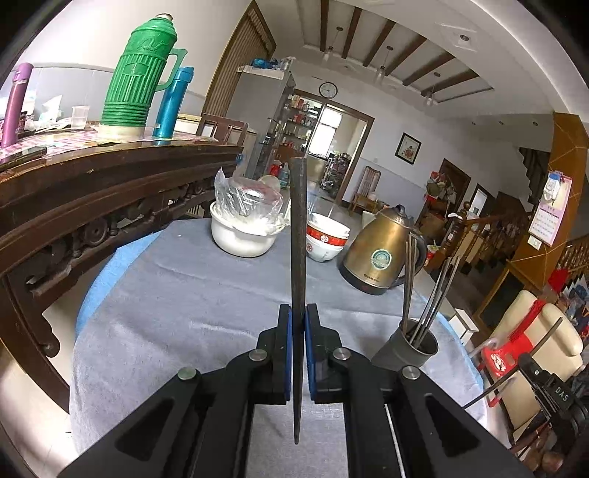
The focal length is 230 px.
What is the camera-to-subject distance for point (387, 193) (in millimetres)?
4307

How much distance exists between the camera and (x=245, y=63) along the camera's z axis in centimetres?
214.5

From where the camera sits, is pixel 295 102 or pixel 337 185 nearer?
pixel 295 102

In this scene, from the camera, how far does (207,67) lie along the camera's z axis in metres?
1.529

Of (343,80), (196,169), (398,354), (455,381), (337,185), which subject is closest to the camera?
(398,354)

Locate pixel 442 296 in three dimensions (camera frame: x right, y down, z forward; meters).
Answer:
(0.239, 0.072, 0.302)

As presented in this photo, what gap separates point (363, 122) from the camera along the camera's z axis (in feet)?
12.869

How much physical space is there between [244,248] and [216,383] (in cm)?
42.1

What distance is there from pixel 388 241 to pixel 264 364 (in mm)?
496

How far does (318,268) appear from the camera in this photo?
0.573 metres

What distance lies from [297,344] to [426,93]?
14.333ft

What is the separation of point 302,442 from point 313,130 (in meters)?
4.725

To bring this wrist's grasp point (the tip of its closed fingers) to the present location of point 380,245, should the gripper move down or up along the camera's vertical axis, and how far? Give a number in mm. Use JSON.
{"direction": "up", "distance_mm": 51}

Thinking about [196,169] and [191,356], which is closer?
[191,356]

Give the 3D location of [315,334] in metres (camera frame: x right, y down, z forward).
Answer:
(0.009, 0.035, 0.091)

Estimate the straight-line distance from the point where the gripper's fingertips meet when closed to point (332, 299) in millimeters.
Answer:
360

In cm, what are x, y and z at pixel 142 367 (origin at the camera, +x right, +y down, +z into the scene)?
(-18.0, 13.7, 19.8)

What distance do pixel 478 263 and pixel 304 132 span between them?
394.3 centimetres

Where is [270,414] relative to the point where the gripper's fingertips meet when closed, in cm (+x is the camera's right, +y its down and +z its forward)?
(-2.7, 15.6, 8.4)

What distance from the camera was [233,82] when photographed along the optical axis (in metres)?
2.128

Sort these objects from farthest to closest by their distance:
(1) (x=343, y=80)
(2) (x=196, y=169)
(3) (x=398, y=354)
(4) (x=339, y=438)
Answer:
(1) (x=343, y=80) → (2) (x=196, y=169) → (3) (x=398, y=354) → (4) (x=339, y=438)

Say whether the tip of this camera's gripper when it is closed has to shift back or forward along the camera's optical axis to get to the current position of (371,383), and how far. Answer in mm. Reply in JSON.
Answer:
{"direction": "back", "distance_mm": 70}

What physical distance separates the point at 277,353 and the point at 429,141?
520.9cm

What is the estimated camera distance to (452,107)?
101.37 inches

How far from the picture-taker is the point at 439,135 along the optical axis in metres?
3.613

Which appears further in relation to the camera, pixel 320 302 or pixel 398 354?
pixel 320 302

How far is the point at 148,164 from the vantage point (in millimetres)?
355
